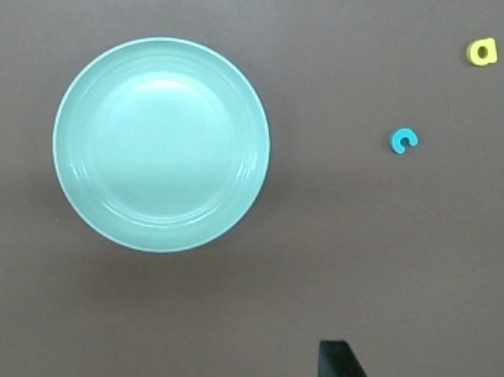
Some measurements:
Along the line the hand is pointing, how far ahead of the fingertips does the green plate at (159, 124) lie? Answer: 0.376 m
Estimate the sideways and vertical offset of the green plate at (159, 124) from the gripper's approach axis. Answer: left by 0.017 m / up by 0.043 m
